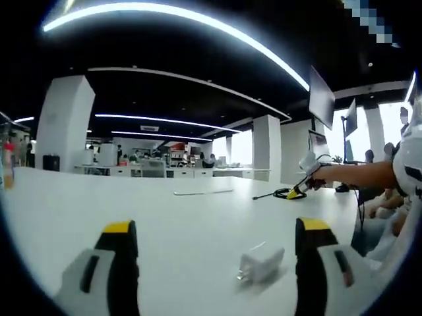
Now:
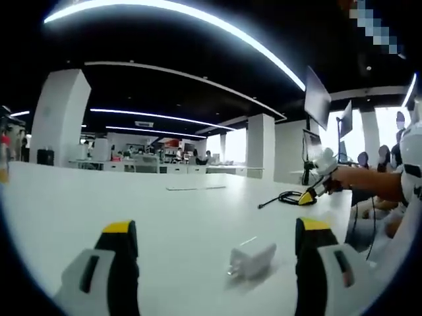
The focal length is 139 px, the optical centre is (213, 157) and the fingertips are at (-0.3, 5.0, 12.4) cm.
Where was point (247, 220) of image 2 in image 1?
[255, 224]
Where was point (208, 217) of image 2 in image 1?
[216, 222]
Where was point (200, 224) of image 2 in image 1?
[208, 229]
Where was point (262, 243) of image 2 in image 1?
[271, 248]
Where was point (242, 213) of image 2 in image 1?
[250, 217]
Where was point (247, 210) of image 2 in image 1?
[255, 214]
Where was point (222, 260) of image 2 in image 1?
[230, 265]
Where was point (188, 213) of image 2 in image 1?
[196, 218]
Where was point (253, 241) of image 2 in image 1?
[262, 246]
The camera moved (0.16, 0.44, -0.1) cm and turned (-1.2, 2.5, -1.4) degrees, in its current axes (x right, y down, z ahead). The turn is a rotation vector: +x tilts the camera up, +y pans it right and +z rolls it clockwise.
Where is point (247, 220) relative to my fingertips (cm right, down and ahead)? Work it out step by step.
In image 1: (255, 224)
Lens distortion: too large to triangulate
Depth ≈ 28.9 cm
Right of the camera ≈ 7.8 cm
Down from the camera ≈ 14.6 cm
Offset = (right, down, depth) - fingertips = (7.8, 14.6, 28.9) - (-0.3, 5.0, 12.4) = (8.1, 9.6, 16.5) cm
Between the fingers? no
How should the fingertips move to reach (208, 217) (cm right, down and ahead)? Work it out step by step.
In image 1: (216, 222)
Lens distortion: small
Without the rotation = (216, 222) rotated by (1.2, -2.5, 1.4) degrees = (208, 218)
Disparity in y = 218 - 217 = 1 px, too small to triangulate
Depth ≈ 30.5 cm
Right of the camera ≈ -1.2 cm
Down from the camera ≈ 14.2 cm
Offset = (right, down, depth) - fingertips = (-1.2, 14.2, 30.5) - (-0.3, 5.0, 12.4) = (-0.9, 9.2, 18.1) cm
Between the fingers? no
